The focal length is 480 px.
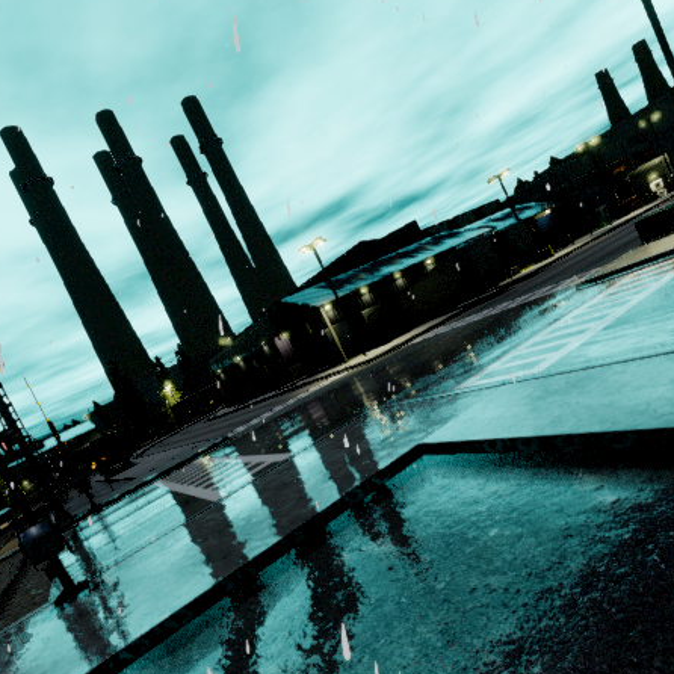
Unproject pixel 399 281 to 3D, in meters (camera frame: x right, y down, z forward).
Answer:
(6.78, -5.76, 54.62)

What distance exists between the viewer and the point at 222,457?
21.9 metres

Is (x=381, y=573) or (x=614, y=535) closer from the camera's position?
(x=614, y=535)

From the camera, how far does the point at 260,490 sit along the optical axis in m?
10.8

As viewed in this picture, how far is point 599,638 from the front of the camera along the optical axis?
11.3ft

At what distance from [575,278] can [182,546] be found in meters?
23.1

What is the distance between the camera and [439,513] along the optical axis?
6.66 meters

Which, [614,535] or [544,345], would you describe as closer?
[614,535]

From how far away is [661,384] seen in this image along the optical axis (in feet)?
21.0

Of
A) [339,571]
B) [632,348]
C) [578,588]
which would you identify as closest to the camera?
[578,588]

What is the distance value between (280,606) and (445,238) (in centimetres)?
5334

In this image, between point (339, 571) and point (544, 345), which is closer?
point (339, 571)

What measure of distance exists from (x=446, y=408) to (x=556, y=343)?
4.37 m

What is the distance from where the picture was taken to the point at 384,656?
4218 millimetres

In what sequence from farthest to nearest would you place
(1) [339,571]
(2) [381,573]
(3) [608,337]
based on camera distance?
(3) [608,337] → (1) [339,571] → (2) [381,573]

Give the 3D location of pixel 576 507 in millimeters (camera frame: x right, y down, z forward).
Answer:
(2648, 1906, 5307)

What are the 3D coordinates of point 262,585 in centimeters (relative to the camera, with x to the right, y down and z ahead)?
(-113, 376, 688)

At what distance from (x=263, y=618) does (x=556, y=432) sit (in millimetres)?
4532

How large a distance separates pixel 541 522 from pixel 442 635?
186cm

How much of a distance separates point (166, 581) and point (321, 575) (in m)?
2.97

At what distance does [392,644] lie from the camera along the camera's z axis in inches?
171

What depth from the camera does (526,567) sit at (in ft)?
15.2

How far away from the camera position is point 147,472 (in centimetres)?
2986
